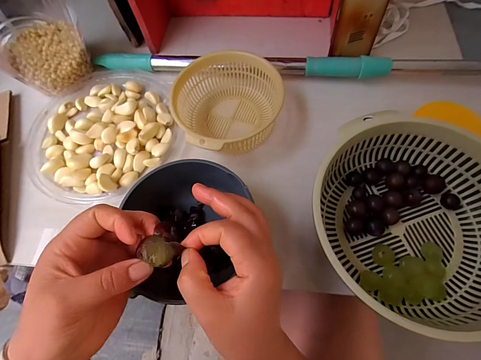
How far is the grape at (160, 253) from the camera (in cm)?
21.1
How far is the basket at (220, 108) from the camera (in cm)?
39.7
